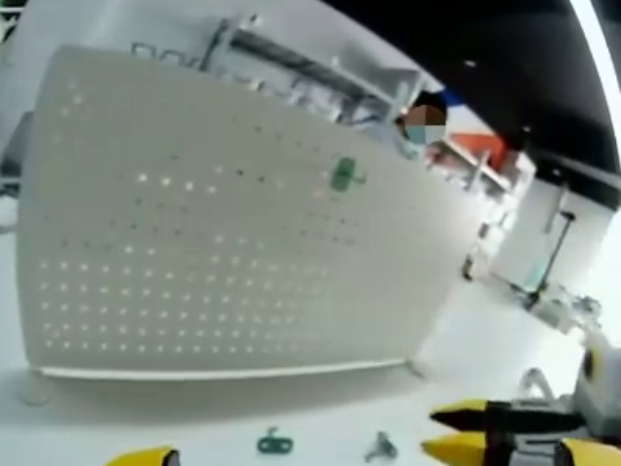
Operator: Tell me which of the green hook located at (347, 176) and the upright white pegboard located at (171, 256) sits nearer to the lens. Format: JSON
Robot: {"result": "upright white pegboard"}
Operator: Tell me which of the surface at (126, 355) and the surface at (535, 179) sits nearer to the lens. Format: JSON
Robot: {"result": "surface at (126, 355)"}
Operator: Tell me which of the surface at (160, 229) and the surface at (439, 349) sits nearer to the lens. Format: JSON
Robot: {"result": "surface at (160, 229)"}
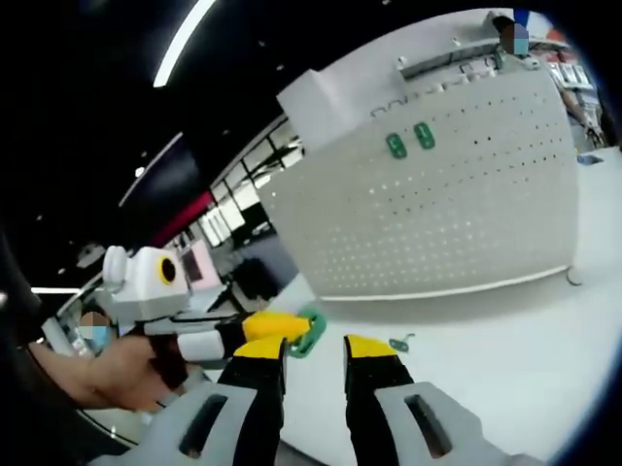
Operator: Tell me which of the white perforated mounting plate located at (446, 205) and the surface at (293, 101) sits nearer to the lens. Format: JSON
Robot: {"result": "white perforated mounting plate located at (446, 205)"}
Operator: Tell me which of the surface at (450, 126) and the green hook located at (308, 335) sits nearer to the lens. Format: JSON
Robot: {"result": "green hook located at (308, 335)"}
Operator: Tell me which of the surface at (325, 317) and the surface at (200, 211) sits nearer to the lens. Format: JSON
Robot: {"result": "surface at (325, 317)"}
